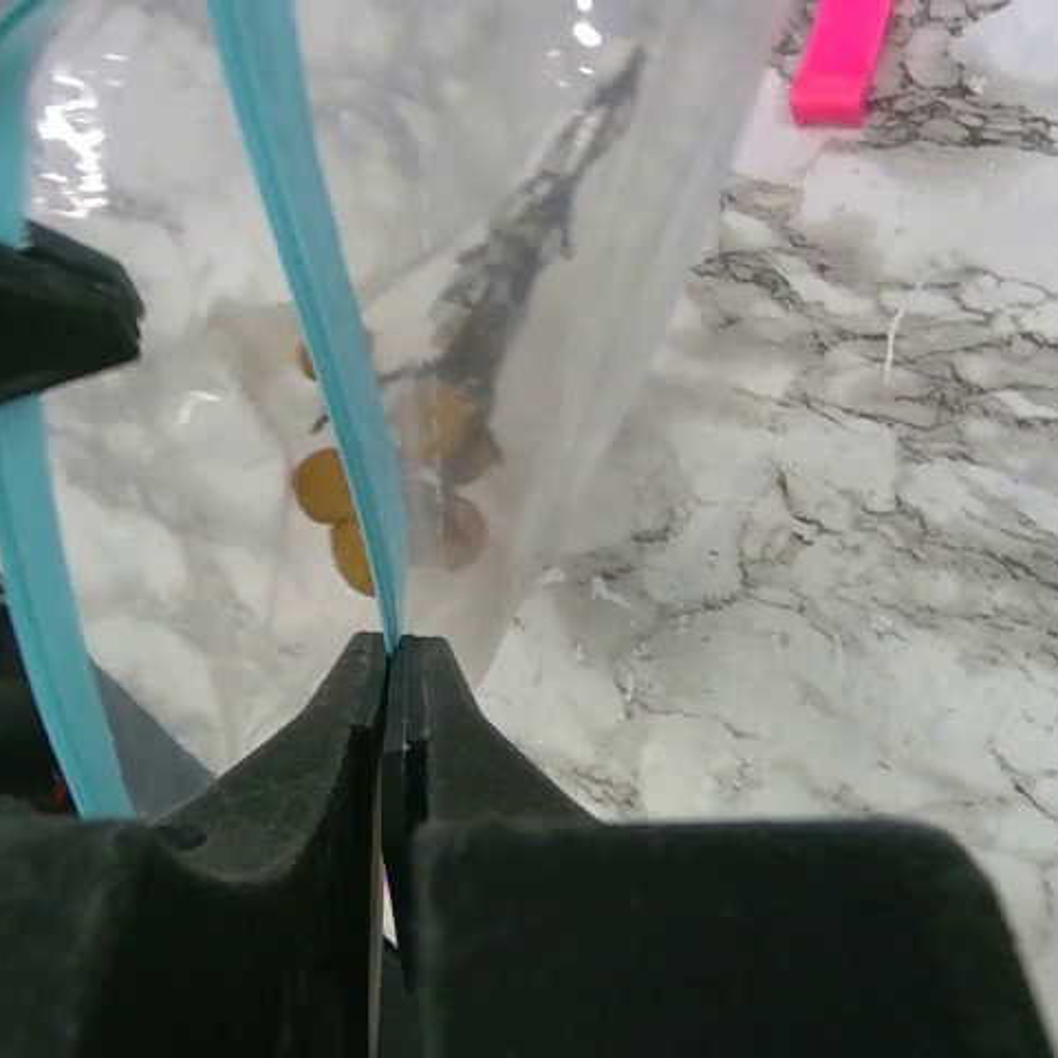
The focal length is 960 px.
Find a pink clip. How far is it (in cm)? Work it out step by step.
Position in the image: (836, 65)
Opposite edges: (806, 52), (874, 70)
Span in pixels = sqrt((874 - 806)**2 + (70 - 52)**2) = 70 px
True span ~ 2.4 cm
Depth = focal length * true span / span in pixels = 960 * 2.4 / 70 = 32.9 cm
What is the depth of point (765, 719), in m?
0.333
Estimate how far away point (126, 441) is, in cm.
51.1
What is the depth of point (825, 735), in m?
0.323
